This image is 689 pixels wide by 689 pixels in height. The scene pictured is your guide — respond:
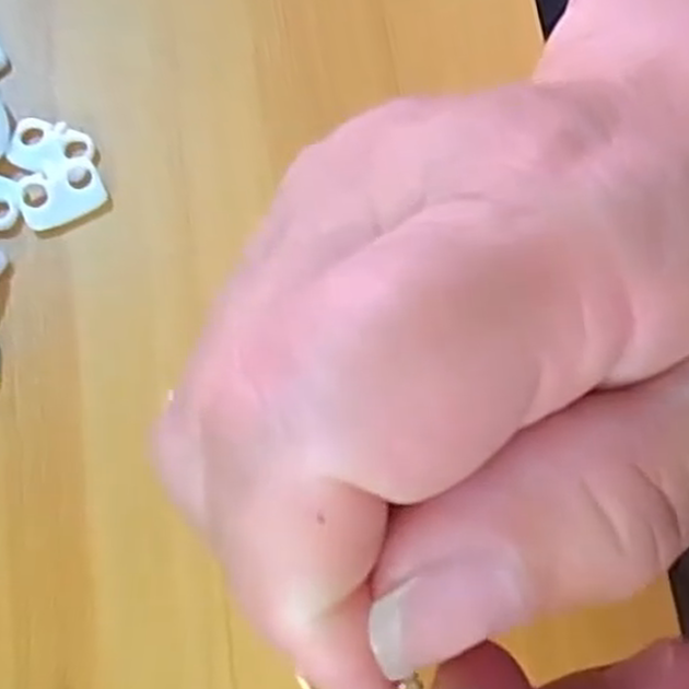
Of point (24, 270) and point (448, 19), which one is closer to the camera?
point (24, 270)

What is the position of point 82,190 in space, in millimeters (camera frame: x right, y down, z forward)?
(-58, -34, 187)

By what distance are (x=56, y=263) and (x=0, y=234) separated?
1.3cm

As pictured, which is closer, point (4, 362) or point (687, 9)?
point (687, 9)

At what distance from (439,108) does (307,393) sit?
44mm

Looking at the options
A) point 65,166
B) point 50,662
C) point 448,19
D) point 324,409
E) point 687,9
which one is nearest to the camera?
point 324,409

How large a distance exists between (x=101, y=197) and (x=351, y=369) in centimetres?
12.9

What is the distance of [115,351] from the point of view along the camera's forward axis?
184 mm

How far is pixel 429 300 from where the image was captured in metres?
0.079

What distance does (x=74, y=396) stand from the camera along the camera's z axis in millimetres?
180

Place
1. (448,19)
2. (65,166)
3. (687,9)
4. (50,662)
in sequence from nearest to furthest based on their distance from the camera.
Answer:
(687,9)
(50,662)
(65,166)
(448,19)

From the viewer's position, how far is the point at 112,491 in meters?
0.176

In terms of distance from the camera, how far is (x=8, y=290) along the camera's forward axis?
0.183m

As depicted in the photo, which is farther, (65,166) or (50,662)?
(65,166)

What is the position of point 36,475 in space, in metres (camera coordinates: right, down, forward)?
(-0.063, 0.027, 0.175)

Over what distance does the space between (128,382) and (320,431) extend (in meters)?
0.116

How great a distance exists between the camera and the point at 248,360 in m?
0.081

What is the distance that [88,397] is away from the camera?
0.180 metres

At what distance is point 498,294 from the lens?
0.080 meters

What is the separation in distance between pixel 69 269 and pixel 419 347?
0.424 feet

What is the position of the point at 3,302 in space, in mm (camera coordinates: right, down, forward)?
(-73, -9, 182)

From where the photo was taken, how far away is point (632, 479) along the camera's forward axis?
0.087 m

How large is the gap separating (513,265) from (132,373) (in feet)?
0.393
